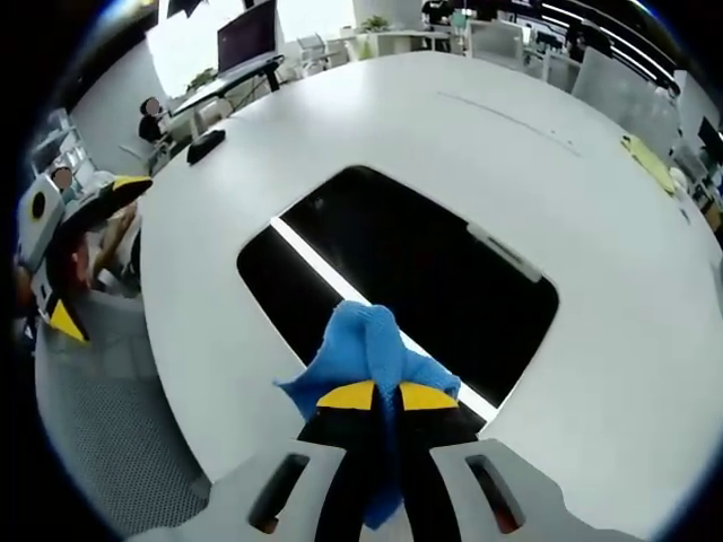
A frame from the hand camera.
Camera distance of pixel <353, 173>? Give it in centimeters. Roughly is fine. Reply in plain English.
From the lens, pixel <353, 173> is about 22 centimeters away.
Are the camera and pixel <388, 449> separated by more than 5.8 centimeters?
yes
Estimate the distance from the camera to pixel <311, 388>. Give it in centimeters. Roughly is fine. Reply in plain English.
The distance from the camera to pixel <311, 388> comes out to 12 centimeters.
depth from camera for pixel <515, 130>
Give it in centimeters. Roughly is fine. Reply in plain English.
The image puts pixel <515, 130> at a depth of 26 centimeters.
